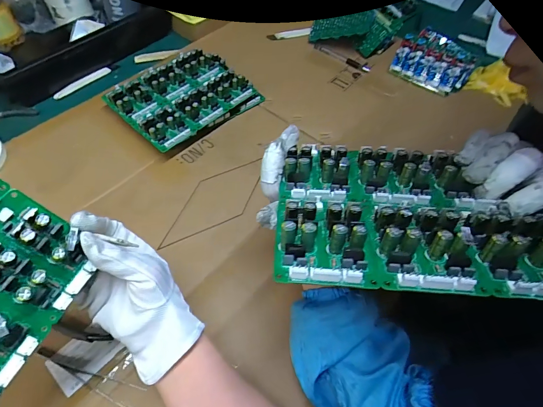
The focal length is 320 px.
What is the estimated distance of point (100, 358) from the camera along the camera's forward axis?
365mm

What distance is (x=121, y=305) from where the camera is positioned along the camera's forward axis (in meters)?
0.294

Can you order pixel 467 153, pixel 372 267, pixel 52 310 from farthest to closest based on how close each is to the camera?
pixel 467 153
pixel 52 310
pixel 372 267

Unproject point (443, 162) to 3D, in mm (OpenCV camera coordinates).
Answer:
(161, -38, 303)

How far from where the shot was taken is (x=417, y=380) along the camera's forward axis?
1.003 ft

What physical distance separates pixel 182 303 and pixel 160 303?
28 mm

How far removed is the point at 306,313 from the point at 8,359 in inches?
9.74

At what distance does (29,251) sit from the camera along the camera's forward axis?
252mm

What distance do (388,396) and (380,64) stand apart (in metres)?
0.609

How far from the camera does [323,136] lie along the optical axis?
56.3 centimetres

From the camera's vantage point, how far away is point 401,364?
0.320 meters

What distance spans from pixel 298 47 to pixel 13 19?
1.898ft

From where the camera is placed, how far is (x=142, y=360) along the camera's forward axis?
0.292 metres

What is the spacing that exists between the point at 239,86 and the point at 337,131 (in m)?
0.194

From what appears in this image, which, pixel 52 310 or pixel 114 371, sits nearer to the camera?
pixel 52 310

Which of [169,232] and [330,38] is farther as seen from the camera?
[330,38]

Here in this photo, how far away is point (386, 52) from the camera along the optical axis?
694 millimetres

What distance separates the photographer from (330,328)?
1.047ft

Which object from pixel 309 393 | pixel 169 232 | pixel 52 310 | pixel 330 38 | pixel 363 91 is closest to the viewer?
pixel 52 310

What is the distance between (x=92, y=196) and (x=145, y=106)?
17.6 centimetres

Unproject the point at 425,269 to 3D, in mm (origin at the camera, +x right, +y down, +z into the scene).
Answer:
(104, 45, 219)

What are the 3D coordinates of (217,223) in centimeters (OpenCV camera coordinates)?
(-7.6, 2.8, 46.1)

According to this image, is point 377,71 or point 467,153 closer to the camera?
point 467,153
